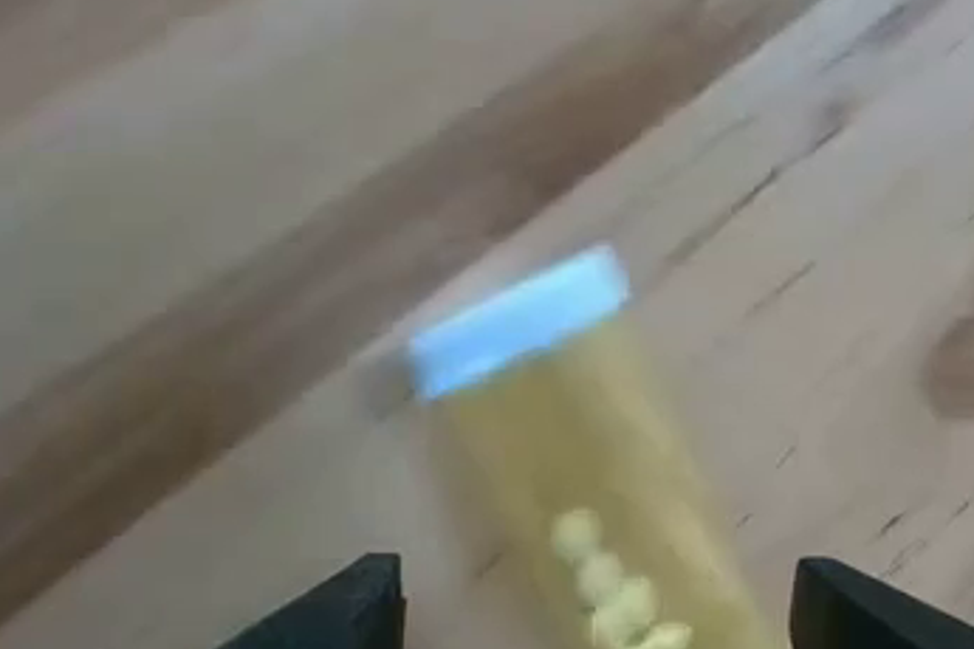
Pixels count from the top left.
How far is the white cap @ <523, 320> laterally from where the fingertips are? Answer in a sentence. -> The side-to-side move that centers the gripper on the white cap @ <523, 320> is 12 mm left.
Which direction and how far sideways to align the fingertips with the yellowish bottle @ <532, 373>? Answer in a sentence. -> Compared with the fingertips, the yellowish bottle sits off to the side by 10 mm left.
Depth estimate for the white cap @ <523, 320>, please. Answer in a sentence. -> The white cap @ <523, 320> appears at a camera distance of 123 mm.
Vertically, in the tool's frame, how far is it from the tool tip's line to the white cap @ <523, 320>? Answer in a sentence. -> To bring the jaws onto the white cap @ <523, 320> vertically in the wrist view, the gripper should travel 29 mm up.
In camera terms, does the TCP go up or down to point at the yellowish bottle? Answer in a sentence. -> Aiming the end effector at the yellowish bottle requires, in the camera image, a move up.
